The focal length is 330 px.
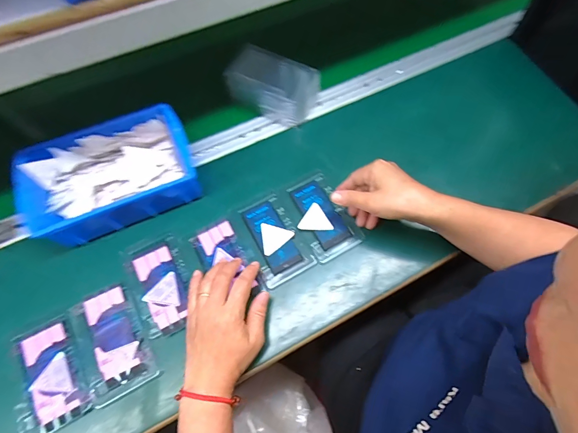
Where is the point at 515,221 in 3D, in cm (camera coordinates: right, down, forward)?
(27.6, 0.6, 37.8)

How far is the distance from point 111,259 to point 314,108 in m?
0.37

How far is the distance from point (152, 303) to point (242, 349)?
0.14 meters

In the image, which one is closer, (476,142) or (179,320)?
(179,320)

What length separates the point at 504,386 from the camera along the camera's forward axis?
0.18 meters

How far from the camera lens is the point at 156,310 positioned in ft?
1.42

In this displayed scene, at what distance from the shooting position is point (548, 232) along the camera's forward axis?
36.5 cm

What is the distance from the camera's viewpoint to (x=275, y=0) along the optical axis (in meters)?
0.40

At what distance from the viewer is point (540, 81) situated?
548mm

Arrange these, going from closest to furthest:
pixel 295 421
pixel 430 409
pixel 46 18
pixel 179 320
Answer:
pixel 430 409 < pixel 46 18 < pixel 179 320 < pixel 295 421

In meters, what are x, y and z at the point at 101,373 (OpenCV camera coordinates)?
(-0.213, 0.182, 0.410)

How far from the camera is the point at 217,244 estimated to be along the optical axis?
18.27 inches

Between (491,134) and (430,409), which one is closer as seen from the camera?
(430,409)

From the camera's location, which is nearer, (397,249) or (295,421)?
(397,249)

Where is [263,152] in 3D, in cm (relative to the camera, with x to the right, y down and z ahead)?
(-3.7, -9.8, 51.2)

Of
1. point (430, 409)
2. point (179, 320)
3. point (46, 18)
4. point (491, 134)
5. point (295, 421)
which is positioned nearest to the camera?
point (430, 409)

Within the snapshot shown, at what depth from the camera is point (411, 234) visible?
1.470 feet

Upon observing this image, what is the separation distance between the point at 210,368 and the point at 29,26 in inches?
14.58

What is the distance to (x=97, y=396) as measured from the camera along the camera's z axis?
0.40 meters

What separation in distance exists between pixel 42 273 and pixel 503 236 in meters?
0.58

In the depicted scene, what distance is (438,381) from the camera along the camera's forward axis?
250 mm

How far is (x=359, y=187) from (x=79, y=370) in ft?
1.32

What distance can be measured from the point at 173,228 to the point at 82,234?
108 mm
